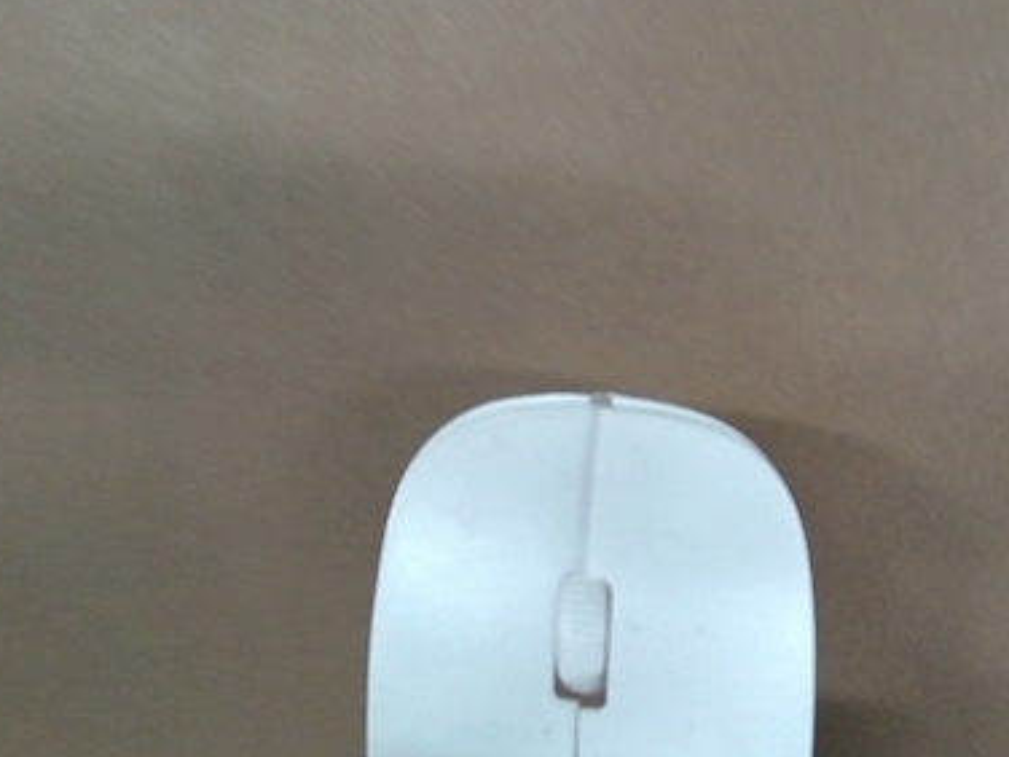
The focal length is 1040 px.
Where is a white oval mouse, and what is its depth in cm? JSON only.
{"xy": [589, 685], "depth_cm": 12.2}
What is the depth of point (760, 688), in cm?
12.0
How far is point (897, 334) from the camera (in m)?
0.15
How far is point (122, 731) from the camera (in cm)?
18.5
